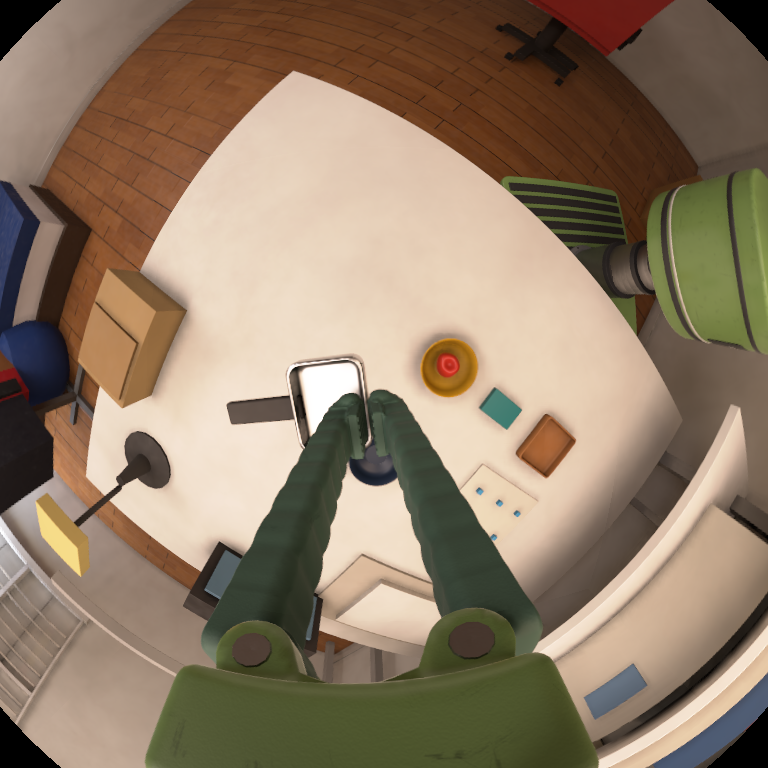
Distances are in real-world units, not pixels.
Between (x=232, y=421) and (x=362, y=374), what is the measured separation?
125 millimetres

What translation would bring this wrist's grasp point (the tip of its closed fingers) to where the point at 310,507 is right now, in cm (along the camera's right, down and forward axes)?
(-1.5, 2.0, -12.7)

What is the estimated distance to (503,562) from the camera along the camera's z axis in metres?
0.07

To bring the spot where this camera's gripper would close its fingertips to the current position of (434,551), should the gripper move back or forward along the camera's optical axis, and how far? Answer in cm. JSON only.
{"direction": "back", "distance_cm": 15.4}

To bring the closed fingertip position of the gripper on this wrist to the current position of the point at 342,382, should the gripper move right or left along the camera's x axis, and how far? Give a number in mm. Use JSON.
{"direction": "left", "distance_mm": 21}

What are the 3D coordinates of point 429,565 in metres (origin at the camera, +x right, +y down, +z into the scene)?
(0.015, 0.061, 0.088)

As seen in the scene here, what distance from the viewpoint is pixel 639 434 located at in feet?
2.34

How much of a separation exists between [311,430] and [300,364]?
0.06m

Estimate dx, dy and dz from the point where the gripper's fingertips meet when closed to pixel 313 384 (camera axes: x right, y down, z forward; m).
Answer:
(-0.045, -0.026, 0.011)

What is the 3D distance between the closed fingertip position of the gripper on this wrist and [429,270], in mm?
455

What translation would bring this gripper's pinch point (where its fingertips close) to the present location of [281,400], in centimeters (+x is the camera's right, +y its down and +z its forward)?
(-7.1, -1.3, 0.3)

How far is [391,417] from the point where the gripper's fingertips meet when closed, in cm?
4.8

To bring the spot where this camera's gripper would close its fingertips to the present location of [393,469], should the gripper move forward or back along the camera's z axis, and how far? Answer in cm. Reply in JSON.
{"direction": "forward", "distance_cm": 42.9}

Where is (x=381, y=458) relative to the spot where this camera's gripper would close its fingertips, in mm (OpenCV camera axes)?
(7, 142, 438)

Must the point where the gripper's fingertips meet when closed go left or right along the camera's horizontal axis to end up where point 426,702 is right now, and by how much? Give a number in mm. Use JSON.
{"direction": "right", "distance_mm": 19}

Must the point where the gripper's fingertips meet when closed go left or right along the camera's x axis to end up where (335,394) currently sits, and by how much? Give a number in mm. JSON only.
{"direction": "left", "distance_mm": 27}

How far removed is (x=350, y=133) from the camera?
0.51 metres

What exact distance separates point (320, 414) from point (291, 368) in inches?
1.95

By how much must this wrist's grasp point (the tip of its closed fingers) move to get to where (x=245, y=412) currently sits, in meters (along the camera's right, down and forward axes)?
(-0.105, -0.002, 0.006)

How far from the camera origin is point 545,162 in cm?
114.6
